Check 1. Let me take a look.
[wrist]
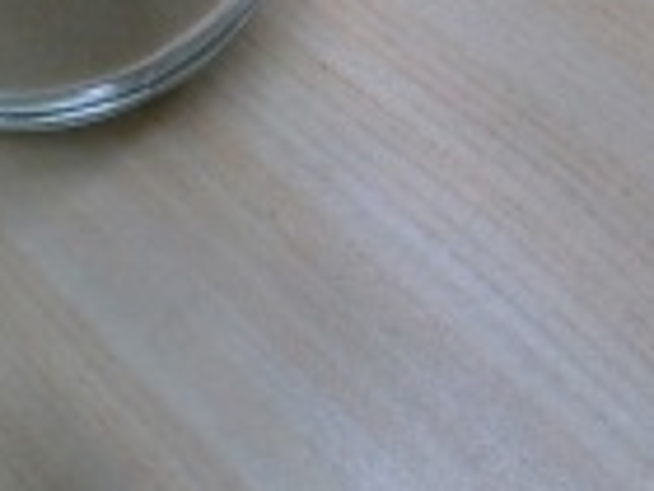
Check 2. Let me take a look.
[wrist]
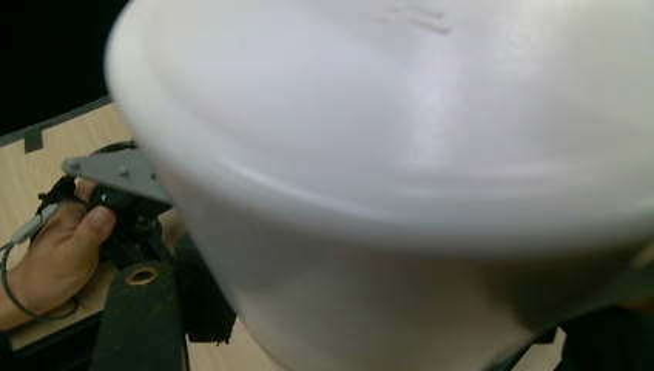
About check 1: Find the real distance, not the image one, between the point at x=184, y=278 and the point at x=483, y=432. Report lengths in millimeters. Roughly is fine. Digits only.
38

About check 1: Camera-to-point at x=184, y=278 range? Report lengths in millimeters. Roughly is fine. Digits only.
116

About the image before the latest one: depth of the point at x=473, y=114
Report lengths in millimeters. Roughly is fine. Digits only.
129

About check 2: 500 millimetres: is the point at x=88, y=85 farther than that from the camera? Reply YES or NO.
YES

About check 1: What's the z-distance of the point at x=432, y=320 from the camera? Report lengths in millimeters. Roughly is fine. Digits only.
114

